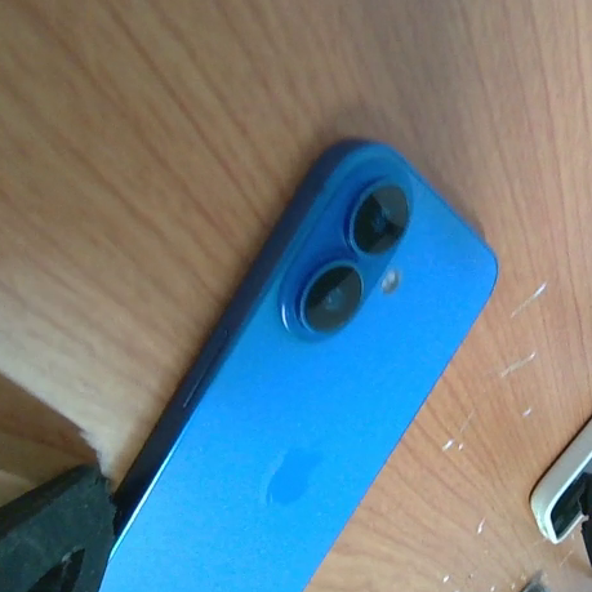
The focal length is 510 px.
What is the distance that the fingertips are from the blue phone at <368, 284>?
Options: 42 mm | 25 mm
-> 42 mm
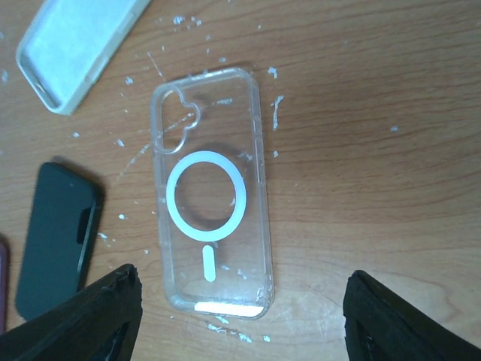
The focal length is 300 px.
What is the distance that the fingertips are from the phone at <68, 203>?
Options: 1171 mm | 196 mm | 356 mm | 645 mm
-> 196 mm
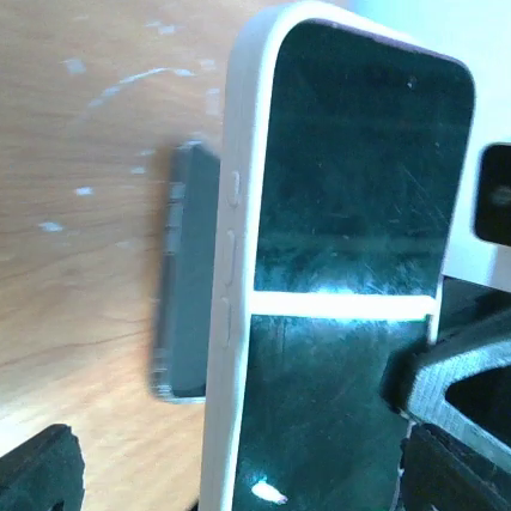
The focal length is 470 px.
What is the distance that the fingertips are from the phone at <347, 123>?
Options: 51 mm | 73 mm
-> 73 mm
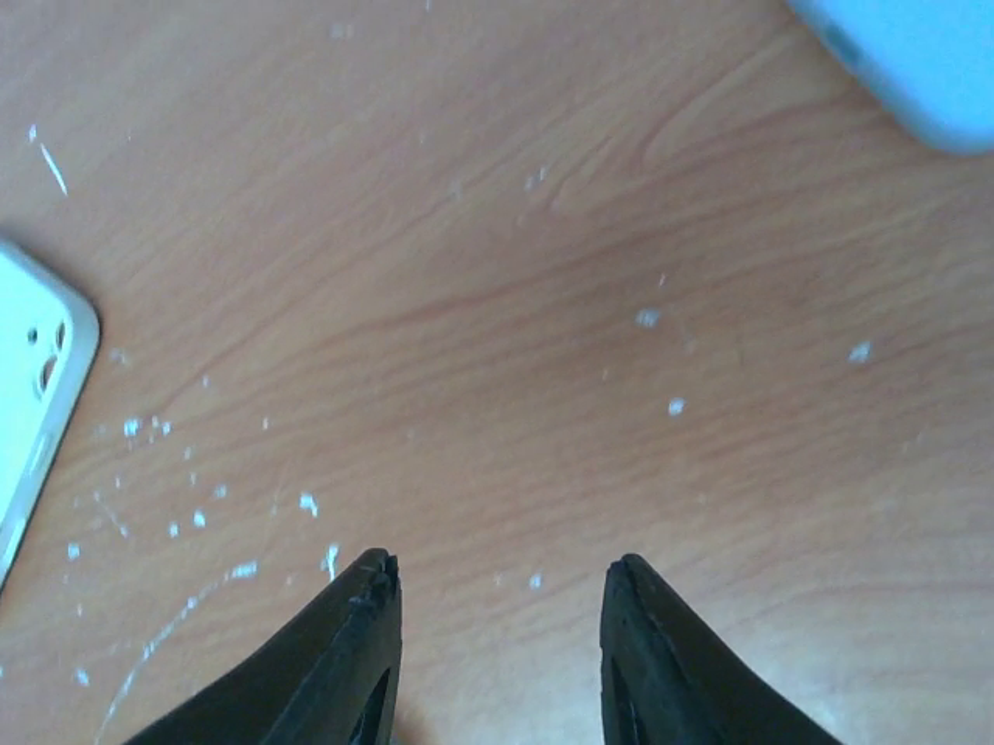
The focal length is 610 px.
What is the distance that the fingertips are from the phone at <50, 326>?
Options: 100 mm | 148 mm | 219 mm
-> 219 mm
